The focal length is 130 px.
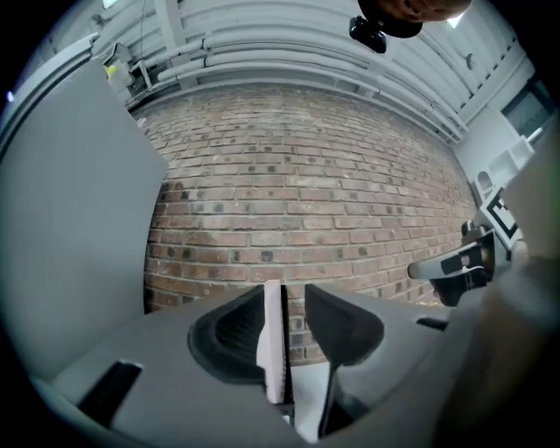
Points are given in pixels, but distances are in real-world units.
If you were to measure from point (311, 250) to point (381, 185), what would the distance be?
1.662 ft

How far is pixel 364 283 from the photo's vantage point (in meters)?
0.423

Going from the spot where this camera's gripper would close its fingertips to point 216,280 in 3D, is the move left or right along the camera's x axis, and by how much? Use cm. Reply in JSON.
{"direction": "left", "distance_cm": 22.5}

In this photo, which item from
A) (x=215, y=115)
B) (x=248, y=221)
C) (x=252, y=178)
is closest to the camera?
(x=248, y=221)

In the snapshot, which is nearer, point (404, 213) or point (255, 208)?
point (255, 208)

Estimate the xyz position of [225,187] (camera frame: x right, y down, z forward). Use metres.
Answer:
(-0.223, -0.135, 0.491)

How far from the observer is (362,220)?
1.618 ft

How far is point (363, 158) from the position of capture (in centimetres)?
60.0

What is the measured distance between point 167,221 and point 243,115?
0.703m

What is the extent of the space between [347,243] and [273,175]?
396 millimetres

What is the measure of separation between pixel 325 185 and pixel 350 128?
0.526 meters

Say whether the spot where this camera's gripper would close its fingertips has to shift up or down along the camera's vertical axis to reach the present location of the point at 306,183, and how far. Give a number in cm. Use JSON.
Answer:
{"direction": "up", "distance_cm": 21.1}

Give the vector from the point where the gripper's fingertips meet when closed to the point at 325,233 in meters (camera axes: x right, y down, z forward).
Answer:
(0.150, -0.012, 0.357)

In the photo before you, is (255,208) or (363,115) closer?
(255,208)

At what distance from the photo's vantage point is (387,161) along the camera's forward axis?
24.43 inches

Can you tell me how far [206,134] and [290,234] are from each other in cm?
68.2

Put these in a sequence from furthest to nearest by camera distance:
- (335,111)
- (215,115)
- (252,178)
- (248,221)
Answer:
(335,111) > (215,115) > (252,178) > (248,221)

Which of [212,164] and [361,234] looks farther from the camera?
[212,164]

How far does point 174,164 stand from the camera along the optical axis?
0.513m

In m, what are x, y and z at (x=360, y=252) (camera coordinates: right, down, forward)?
(0.299, 0.117, 0.455)

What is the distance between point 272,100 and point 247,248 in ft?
3.163

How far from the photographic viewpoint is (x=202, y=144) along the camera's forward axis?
1.814 ft

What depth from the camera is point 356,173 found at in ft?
1.846

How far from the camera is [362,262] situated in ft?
1.457

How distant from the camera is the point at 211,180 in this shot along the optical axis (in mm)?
496

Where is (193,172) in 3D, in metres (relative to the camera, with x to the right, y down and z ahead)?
(-0.389, -0.217, 0.503)

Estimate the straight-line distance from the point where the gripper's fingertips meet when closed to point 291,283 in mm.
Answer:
336
